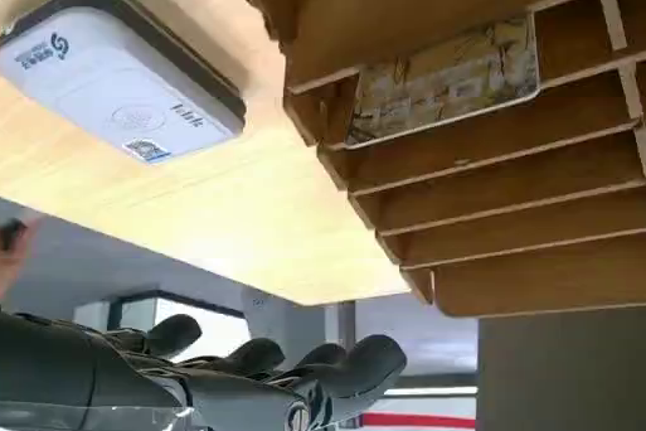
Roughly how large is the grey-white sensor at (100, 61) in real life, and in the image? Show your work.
Actual size ≈ 12.6 cm
Edges: (23, 16), (230, 138)
Size in the image = sqrt((230 - 23)^2 + (138 - 16)^2) = 240 px
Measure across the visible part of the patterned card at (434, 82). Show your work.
Actual size ≈ 5.3 cm
Edges: (353, 106), (536, 54)
Size in the image = sqrt((536 - 353)^2 + (106 - 54)^2) = 190 px
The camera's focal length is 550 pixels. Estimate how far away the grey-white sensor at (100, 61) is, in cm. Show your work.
Depth = focal length * actual size / size in the image = 550 * 12.6 / 240 = 28.9 cm
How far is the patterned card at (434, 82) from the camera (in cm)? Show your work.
Depth = focal length * actual size / size in the image = 550 * 5.3 / 190 = 15.3 cm
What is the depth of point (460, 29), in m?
0.163
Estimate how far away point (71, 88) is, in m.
0.292
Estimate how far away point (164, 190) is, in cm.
46.4
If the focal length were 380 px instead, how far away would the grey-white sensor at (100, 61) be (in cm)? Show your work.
Depth = focal length * actual size / size in the image = 380 * 12.6 / 240 = 19.9 cm
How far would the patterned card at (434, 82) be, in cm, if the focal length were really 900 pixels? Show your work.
Depth = focal length * actual size / size in the image = 900 * 5.3 / 190 = 25.1 cm
